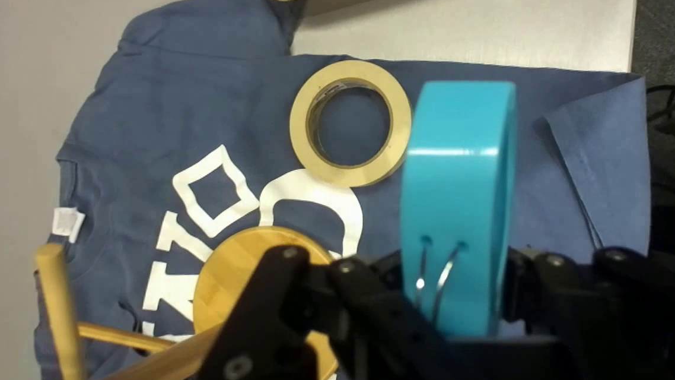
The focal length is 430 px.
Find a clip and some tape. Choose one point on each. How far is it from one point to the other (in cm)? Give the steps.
Clip: pixel (452, 200), depth ~ 11.6 cm
Tape: pixel (351, 174), depth ~ 37.6 cm
Offset across the image ~ 3.5 cm
Depth offset = 37.6 - 11.6 = 26.0 cm
Total distance = sqrt(offset across the image**2 + depth offset**2) = sqrt(3.5**2 + 26.0**2) = 26.2 cm
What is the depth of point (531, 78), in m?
0.37
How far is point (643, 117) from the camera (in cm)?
33.3
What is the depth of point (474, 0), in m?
0.39
